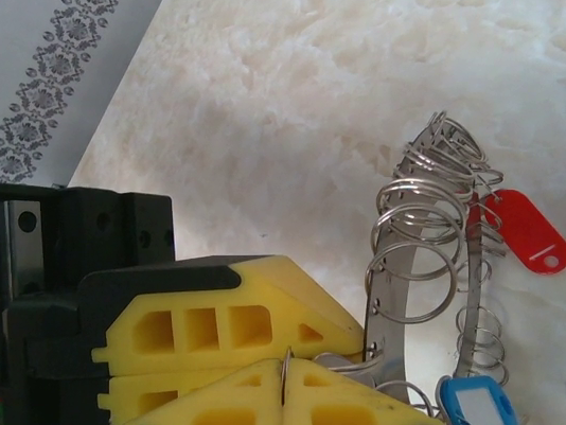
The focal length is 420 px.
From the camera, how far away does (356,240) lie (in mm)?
287

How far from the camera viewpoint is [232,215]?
14.95 inches

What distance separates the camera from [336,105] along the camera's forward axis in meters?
0.336

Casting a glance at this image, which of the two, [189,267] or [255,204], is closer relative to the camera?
[189,267]

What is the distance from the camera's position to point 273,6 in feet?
1.418

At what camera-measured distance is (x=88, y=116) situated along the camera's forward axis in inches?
27.31

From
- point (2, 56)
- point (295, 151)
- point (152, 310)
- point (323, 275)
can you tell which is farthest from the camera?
point (2, 56)

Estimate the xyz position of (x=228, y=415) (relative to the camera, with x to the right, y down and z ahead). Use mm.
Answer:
(-9, 35, 70)

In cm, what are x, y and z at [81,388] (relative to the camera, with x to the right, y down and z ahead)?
(-5.2, 4.6, 10.6)

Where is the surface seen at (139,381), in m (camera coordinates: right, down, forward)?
(-0.035, 0.041, 0.101)

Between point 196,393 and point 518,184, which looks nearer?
point 196,393

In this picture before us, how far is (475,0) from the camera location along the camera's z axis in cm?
28.1

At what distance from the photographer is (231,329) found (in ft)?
0.328

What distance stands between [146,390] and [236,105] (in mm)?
359

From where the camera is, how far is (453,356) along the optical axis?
0.225 metres

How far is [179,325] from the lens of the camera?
0.100 metres

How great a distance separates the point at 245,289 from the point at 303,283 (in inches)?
0.79

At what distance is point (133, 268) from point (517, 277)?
196 mm

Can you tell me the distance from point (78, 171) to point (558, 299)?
2.127ft

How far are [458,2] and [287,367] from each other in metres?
0.296

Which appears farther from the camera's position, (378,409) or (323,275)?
(323,275)

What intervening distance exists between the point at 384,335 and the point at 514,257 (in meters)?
0.141

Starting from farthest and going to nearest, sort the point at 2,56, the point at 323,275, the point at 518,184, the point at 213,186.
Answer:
the point at 2,56 > the point at 213,186 > the point at 323,275 > the point at 518,184
